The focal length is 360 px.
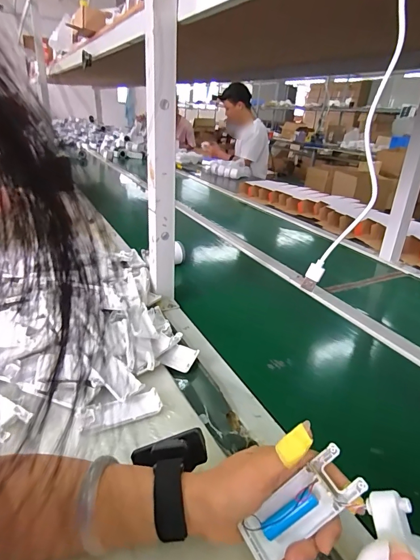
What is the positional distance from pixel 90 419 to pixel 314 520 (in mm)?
284

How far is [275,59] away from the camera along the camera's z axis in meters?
1.109

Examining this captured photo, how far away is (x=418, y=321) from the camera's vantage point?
2.459 ft

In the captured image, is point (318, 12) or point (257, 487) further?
point (318, 12)

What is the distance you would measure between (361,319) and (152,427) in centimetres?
47.9

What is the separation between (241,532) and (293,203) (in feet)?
4.350

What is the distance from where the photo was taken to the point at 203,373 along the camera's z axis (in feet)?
1.753

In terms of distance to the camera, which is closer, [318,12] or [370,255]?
[318,12]

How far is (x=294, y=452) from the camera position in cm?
28.7

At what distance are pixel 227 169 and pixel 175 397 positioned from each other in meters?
1.790

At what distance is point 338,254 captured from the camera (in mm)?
1166

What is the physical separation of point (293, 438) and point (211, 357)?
0.971ft

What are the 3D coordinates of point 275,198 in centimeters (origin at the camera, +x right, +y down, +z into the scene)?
(29.3, -36.4, 157.5)

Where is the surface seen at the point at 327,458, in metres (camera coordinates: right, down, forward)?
(0.098, 0.146, 0.299)

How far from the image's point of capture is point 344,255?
3.787 feet

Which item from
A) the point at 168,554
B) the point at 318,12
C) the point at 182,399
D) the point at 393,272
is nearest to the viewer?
the point at 168,554

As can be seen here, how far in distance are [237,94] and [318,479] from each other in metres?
2.678

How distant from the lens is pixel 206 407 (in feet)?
1.583

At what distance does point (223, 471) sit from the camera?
0.296 meters

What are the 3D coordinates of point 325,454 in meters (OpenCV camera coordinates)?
(0.096, 0.144, 0.299)

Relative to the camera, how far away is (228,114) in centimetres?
257.9

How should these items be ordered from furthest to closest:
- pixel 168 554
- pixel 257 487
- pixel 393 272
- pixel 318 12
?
pixel 393 272 > pixel 318 12 > pixel 168 554 > pixel 257 487
